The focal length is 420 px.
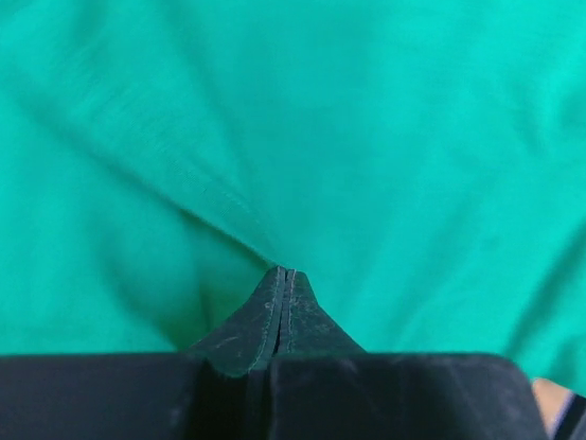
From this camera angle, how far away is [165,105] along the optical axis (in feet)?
0.58

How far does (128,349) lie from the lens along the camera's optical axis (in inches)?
8.04

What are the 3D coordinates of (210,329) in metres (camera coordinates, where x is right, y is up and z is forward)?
(-0.041, -0.055, 0.207)

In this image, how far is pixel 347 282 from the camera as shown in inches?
8.22

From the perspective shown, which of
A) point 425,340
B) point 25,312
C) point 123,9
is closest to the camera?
point 123,9

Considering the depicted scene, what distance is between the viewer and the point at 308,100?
184 mm

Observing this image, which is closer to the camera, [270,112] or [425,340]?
[270,112]

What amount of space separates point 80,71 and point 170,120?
0.04 metres

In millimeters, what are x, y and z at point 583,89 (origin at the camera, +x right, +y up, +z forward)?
(140, 63, 196)

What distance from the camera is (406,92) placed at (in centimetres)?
18.8

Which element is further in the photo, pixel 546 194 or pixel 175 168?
pixel 546 194

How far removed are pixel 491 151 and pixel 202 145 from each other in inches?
5.38

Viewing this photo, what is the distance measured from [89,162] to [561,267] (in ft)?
0.79

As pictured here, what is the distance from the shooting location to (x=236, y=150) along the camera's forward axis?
185mm

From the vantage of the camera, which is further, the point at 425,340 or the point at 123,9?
the point at 425,340

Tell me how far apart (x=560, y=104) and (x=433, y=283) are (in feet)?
0.35

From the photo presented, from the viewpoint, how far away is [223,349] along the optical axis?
0.08 meters

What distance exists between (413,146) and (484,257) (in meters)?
0.07

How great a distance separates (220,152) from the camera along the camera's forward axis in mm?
185

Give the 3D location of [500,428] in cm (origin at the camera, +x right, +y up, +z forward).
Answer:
(1.5, -1.5, 2.9)

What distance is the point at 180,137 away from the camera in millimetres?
181

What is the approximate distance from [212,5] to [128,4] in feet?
0.11

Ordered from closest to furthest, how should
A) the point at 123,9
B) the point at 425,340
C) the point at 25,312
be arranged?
1. the point at 123,9
2. the point at 25,312
3. the point at 425,340
